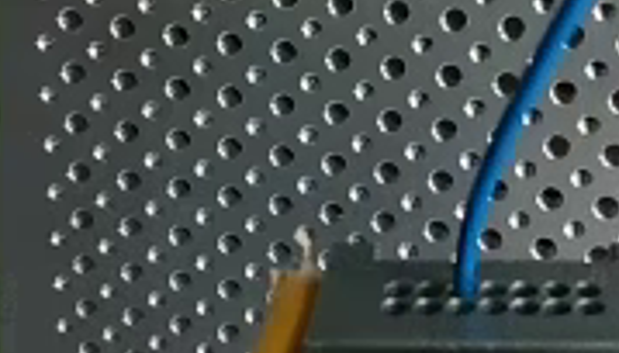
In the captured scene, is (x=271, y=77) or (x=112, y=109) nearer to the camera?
(x=271, y=77)

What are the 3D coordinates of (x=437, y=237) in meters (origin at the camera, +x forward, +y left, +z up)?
(0.383, -0.047, -0.022)

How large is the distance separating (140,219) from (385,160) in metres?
0.104

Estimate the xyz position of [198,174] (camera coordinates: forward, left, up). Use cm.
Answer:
(40.3, 4.1, 0.1)

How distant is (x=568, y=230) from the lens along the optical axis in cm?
36.4

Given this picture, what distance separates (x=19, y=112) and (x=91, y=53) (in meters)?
0.041

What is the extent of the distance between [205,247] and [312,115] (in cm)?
7.3

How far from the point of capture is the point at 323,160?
1.263 ft

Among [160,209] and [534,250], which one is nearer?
[534,250]

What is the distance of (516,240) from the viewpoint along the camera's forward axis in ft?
1.224

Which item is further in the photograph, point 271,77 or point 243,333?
point 243,333

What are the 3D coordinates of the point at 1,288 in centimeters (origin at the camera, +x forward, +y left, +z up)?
(45.4, 12.4, -4.6)

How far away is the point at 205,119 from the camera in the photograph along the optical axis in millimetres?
393

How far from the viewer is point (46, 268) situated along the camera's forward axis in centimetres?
44.2

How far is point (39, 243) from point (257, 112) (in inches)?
4.47

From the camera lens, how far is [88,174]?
16.49 inches

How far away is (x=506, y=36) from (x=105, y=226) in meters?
0.179

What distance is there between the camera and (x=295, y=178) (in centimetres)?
39.1

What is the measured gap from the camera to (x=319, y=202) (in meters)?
0.391

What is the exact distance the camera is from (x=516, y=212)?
0.368 meters

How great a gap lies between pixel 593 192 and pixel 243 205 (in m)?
0.132
